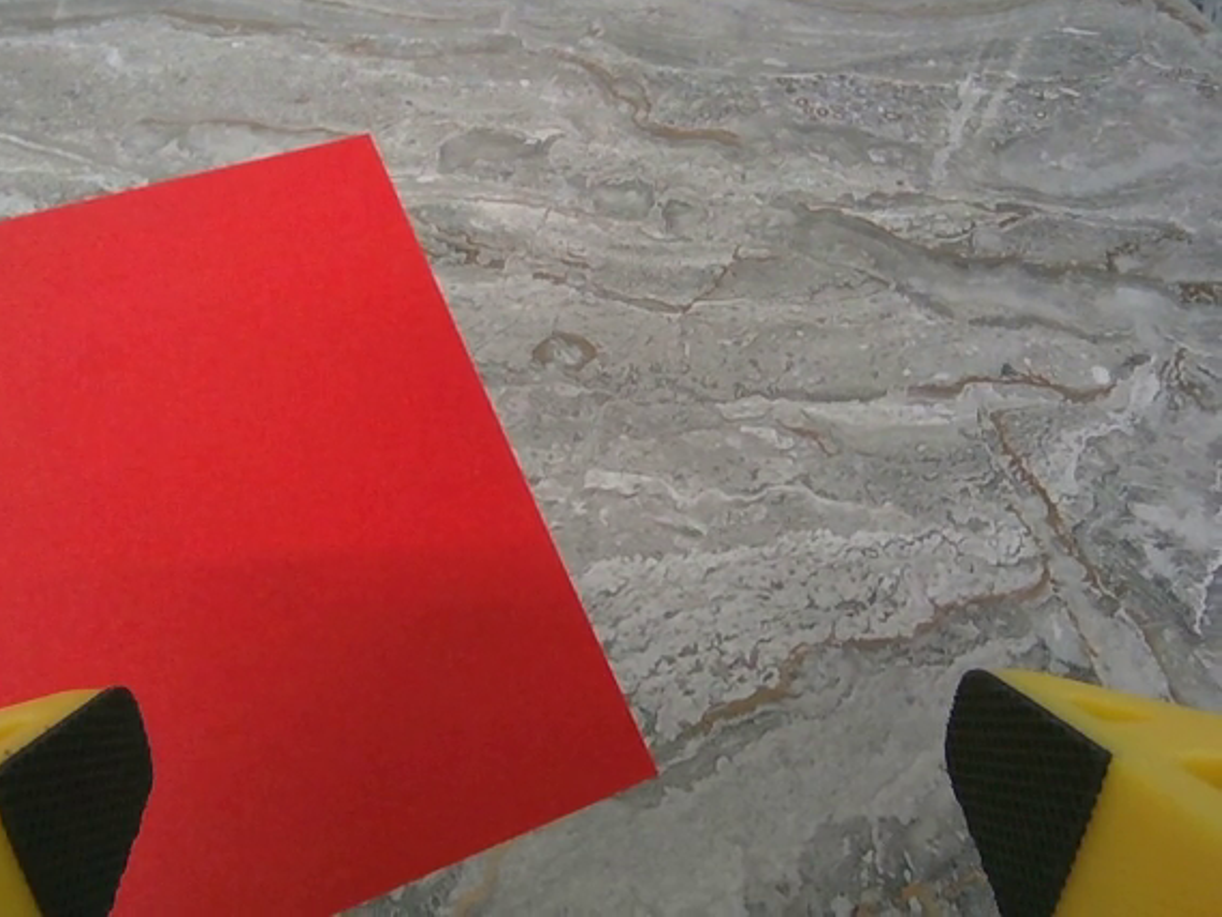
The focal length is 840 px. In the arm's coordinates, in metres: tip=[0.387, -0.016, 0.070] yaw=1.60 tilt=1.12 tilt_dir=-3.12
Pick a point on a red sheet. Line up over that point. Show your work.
Red sheet: pixel (192, 531)
Spot straight below the gripper: (546, 831)
Offset right in the picture ≈ -0.069 m
Offset up in the picture ≈ 0.055 m
Picture right, in the arm's axes = (cos(yaw), sin(yaw)) = (cos(1.60), sin(1.60)) = (-0.029, 1.000)
Picture up, in the arm's axes = (-sin(yaw), cos(yaw)) = (-1.000, -0.029)
Move = offset right × picture right + offset up × picture up = -0.069 × (-0.029, 1.000) + 0.055 × (-1.000, -0.029) = (-0.053, -0.071) m
New position = tip + move = (0.387, -0.016) + (-0.053, -0.071) = (0.334, -0.087) m
Distance to move = √((-0.053)² + (-0.071)²) = 0.089 m
Already lined up (within 0.02 m)? 0.089 ≥ 0.02, so no
